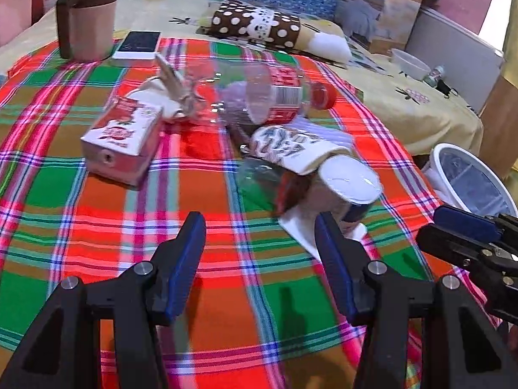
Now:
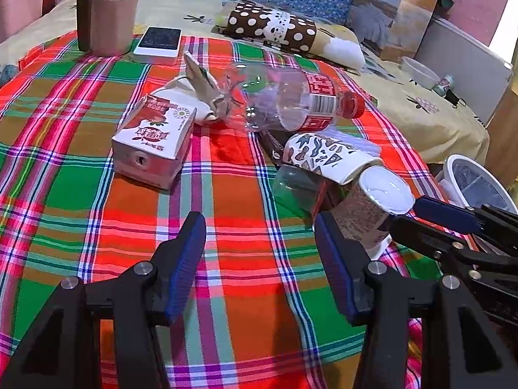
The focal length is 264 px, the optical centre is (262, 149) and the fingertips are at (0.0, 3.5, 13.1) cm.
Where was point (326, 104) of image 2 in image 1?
[290, 95]
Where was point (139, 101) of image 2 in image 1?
[111, 103]
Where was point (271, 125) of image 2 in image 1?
[240, 119]
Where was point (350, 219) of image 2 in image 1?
[316, 212]
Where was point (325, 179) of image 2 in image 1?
[285, 170]
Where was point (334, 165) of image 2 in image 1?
[296, 156]
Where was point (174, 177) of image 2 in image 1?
[141, 174]
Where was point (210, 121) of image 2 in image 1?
[179, 119]
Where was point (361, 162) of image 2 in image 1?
[322, 151]
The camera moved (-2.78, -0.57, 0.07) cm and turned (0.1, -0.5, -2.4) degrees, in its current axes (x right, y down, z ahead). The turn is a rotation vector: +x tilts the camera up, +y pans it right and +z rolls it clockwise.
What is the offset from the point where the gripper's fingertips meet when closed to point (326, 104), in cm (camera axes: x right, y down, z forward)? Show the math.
Same point in image 1: (290, 95)
Lens distortion: small
Without the rotation = (290, 95) rotated by (-0.1, 0.5, 2.4) degrees = (295, 97)
Parallax in x = 295 - 326 = -31 px
Pixels from centre = 295 - 262 = 33 px
Depth = (focal length * move right - pixels from centre * move ahead) / parallax = (264 * (-2.78) - 33 * 0.07) / (-31) = (-733.92 - 2.31) / (-31) = -736.23 / (-31) = 23.7 cm
Right of the camera ~ 5.9 cm
Down from the camera ~ -4.2 cm
From the fingertips = (right, down, depth) - fingertips = (5.9, -4.2, 23.7) - (0.0, 3.5, 13.1) = (5.9, -7.7, 10.6) cm
Would the fingertips close on that exact spot? no
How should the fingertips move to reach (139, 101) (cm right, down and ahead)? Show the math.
Same point in image 1: (111, 103)
Lens distortion: too large to triangulate
Depth by eye ~ 20.9 cm
Right of the camera ~ -10.7 cm
Down from the camera ~ -4.2 cm
From the fingertips = (right, down, depth) - fingertips = (-10.7, -4.2, 20.9) - (0.0, 3.5, 13.1) = (-10.7, -7.7, 7.8) cm
Would the fingertips close on that exact spot? no
